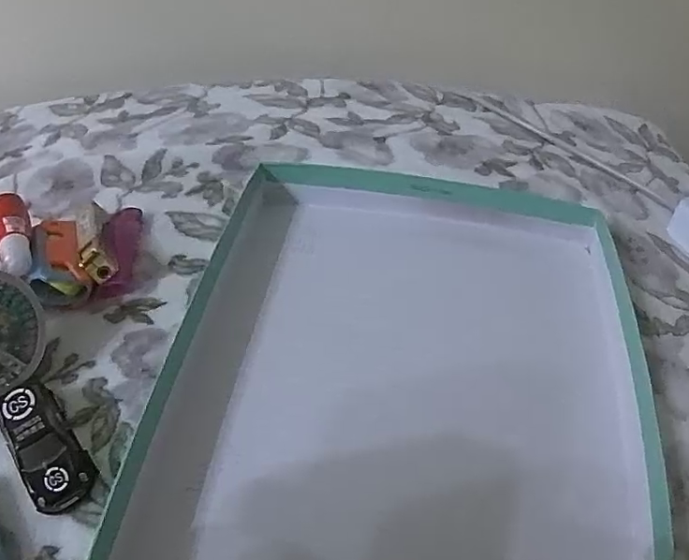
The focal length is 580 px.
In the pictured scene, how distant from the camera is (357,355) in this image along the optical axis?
0.285m

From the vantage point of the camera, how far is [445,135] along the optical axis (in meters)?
0.467

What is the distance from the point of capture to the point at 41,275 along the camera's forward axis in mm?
291

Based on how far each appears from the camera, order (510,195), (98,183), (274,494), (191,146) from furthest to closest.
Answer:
(191,146) → (98,183) → (510,195) → (274,494)

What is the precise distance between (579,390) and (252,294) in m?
0.182

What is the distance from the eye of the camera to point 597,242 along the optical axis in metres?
0.348

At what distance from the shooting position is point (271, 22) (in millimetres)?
523

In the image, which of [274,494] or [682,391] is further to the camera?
[682,391]

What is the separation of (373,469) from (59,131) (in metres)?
0.434

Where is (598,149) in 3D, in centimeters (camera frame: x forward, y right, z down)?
(47.8, 22.9, -12.7)

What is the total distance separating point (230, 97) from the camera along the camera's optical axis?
512mm

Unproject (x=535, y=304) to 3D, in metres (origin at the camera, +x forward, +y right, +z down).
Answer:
(0.319, 0.110, 0.010)

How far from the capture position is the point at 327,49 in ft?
1.765

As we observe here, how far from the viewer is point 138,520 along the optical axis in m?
0.210

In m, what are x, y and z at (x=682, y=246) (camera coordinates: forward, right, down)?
(0.385, 0.256, -0.040)

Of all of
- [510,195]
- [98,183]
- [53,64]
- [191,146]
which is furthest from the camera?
[53,64]

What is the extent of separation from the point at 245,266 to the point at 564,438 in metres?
0.197

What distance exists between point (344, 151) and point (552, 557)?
322 mm

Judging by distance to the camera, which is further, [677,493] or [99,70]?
[99,70]

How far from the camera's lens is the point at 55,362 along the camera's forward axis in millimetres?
280

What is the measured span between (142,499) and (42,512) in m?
0.048

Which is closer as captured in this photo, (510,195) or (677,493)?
(677,493)

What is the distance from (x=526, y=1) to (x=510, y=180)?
0.715 feet
